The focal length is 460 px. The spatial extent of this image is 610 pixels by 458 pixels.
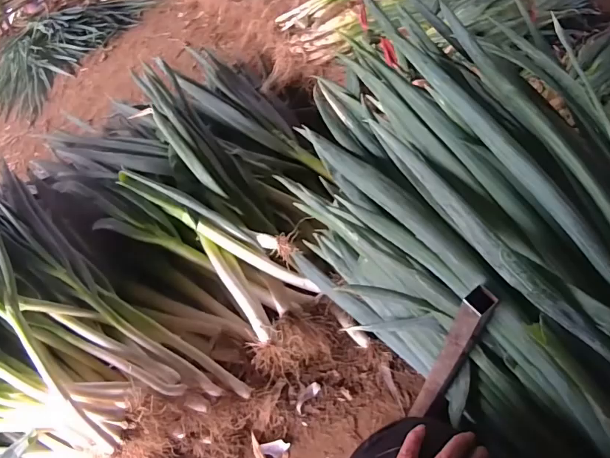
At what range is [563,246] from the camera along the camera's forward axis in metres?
0.367

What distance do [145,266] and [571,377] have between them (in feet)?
2.700

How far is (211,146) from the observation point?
3.271ft

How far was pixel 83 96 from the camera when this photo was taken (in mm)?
1749

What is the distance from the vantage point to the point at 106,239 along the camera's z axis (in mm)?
923

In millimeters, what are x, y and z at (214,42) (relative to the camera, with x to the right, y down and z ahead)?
(-379, -795, 1797)

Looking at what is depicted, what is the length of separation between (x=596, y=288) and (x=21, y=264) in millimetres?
931

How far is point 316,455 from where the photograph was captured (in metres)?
0.777

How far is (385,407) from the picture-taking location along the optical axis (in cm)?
81.0

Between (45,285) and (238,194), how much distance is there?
0.438 metres

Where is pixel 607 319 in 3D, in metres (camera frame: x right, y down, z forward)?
(0.245, 0.075, 0.304)

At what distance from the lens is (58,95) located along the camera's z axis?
178.1 cm

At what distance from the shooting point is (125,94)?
1.681m

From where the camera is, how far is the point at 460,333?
16.73 inches

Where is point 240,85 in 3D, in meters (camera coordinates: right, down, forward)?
(-0.192, -0.436, 1.328)
